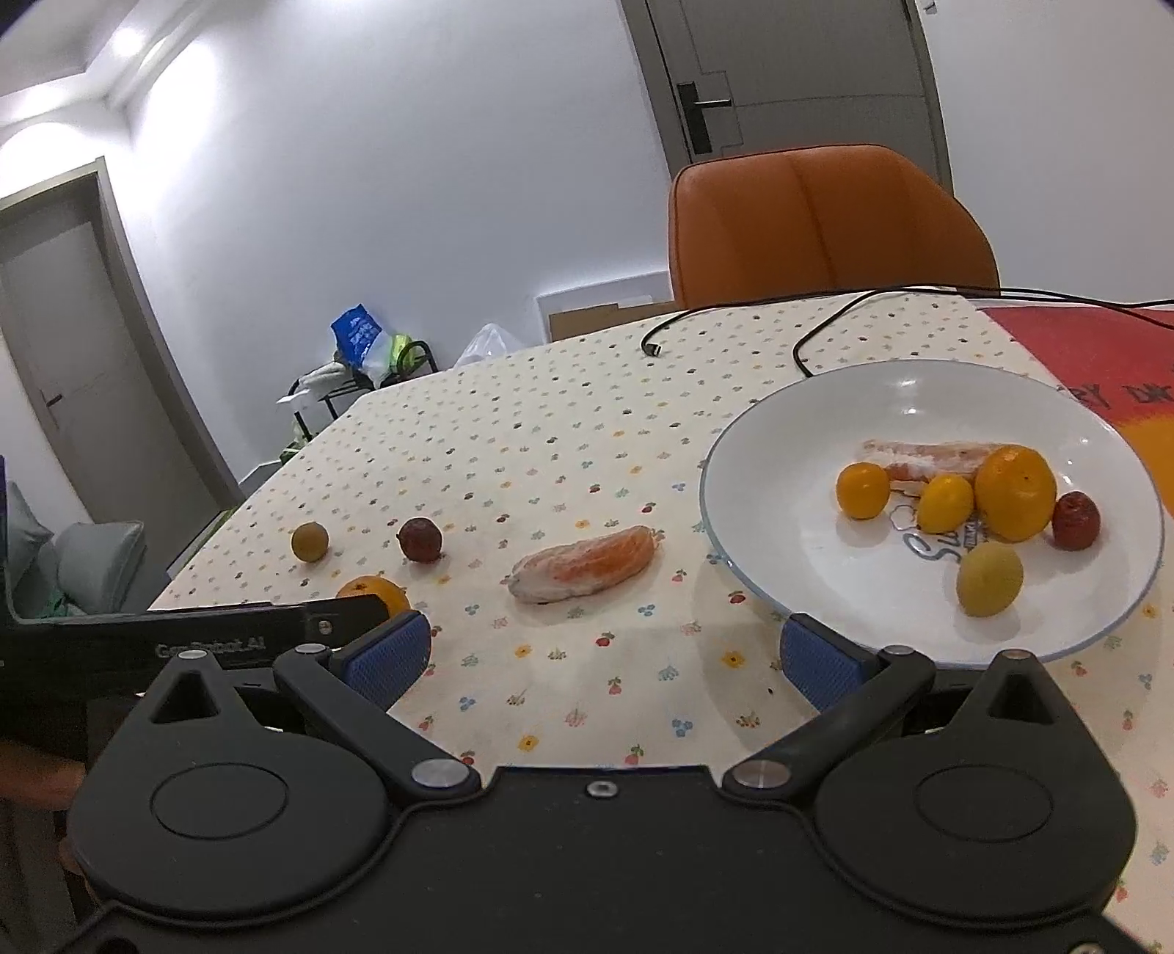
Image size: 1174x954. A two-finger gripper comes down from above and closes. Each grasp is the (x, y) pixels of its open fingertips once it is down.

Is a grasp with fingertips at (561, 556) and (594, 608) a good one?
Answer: Yes

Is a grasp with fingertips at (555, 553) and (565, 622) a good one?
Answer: Yes

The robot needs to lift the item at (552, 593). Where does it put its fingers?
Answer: [[577, 535], [618, 620]]

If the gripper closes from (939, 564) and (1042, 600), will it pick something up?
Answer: Yes

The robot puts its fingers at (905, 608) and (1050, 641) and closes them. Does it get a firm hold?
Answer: No

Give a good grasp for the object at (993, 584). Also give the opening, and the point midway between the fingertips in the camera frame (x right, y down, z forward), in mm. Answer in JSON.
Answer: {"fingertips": [[916, 578], [1054, 608]], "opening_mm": 60, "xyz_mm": [143, 40, 166]}

